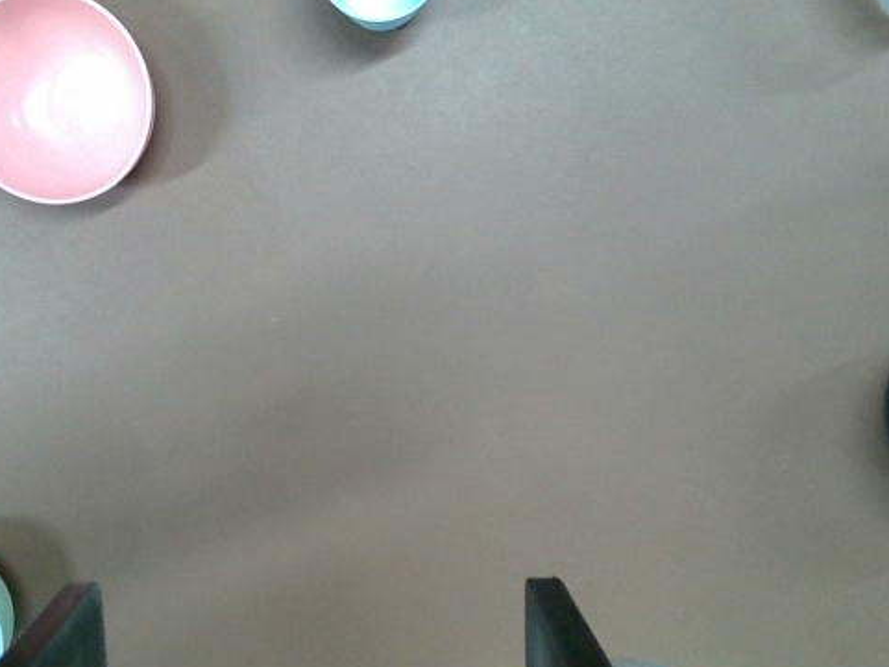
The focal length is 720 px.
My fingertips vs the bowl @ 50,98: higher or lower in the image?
lower

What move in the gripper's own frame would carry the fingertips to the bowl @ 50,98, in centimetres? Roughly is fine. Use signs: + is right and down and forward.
[-20, -18, 36]

